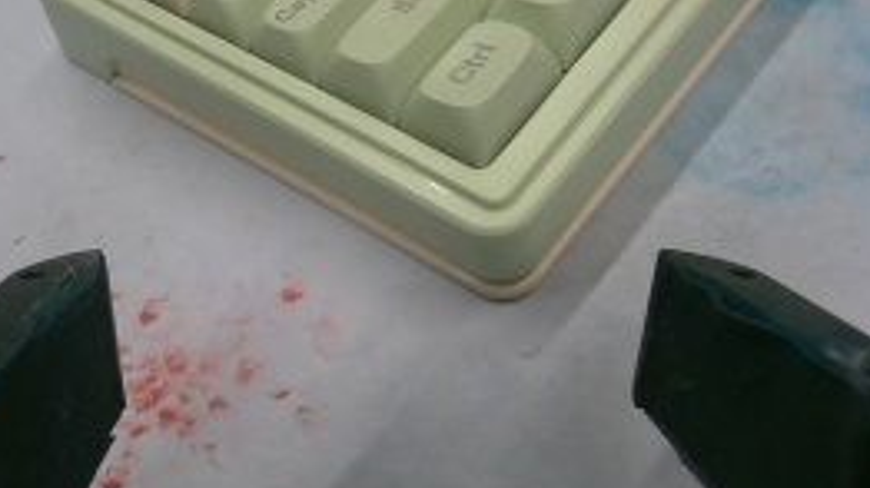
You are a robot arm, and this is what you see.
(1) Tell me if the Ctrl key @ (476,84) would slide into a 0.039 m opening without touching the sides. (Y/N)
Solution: Y
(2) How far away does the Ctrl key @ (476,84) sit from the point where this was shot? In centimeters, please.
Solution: 11.4
